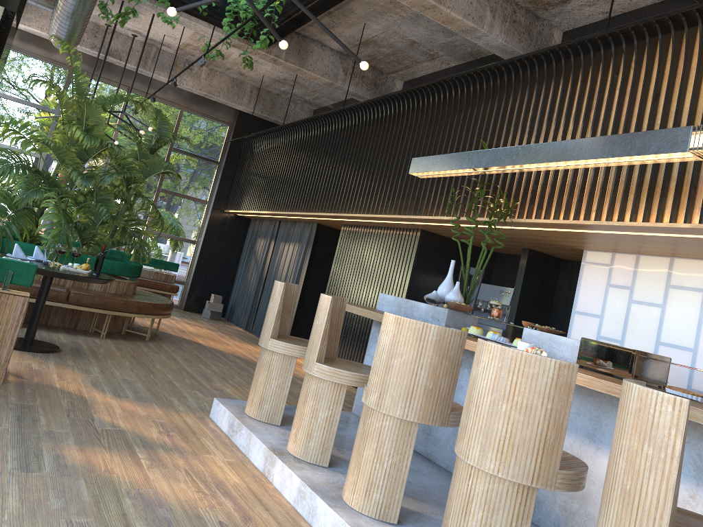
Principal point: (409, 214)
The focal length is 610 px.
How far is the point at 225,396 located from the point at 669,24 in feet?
15.4

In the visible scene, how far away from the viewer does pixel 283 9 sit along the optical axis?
6.91m

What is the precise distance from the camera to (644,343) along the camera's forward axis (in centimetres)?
499

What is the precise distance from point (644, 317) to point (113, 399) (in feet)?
13.8

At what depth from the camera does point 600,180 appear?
4.57m

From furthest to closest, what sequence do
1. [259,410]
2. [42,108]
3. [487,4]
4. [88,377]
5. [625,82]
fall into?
1. [42,108]
2. [487,4]
3. [88,377]
4. [625,82]
5. [259,410]

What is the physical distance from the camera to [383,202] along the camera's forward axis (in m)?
7.07

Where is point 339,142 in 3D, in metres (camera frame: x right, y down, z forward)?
(-0.98, -1.01, 8.53)

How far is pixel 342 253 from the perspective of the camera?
28.3ft

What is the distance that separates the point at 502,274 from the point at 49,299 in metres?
5.10

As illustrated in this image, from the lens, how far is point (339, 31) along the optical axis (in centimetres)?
817

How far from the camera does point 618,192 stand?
4403mm

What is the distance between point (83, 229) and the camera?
7.40 metres

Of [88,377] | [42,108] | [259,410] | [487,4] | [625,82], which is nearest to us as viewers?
[259,410]

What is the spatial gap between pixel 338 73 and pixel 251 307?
4.51 metres

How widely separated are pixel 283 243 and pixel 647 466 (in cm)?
906

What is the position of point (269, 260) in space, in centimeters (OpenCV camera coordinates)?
(-246, 80, 1071)

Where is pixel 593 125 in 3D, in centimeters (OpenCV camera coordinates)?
(141, -68, 469)

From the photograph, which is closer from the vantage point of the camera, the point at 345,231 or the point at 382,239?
the point at 382,239

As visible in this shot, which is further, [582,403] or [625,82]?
[625,82]

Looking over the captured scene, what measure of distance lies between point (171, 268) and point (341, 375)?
29.3ft

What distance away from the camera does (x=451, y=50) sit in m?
7.93

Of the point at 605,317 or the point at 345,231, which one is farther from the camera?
the point at 345,231
